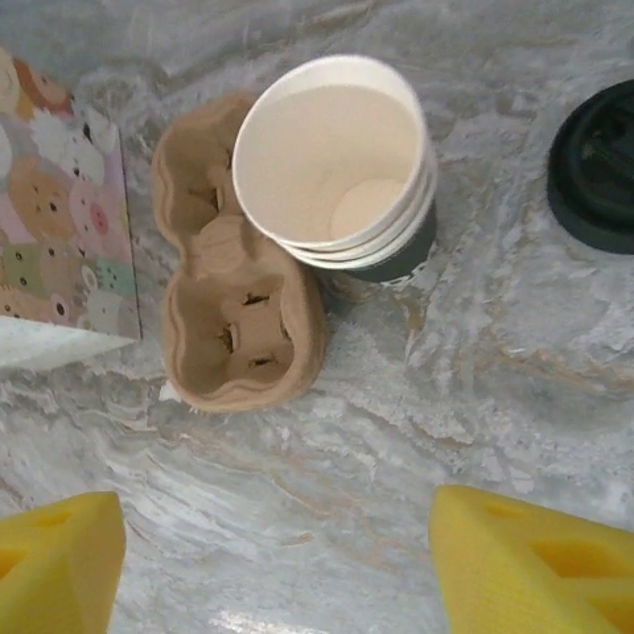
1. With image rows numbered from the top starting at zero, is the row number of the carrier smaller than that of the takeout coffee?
no
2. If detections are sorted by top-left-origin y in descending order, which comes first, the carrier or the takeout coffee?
the carrier
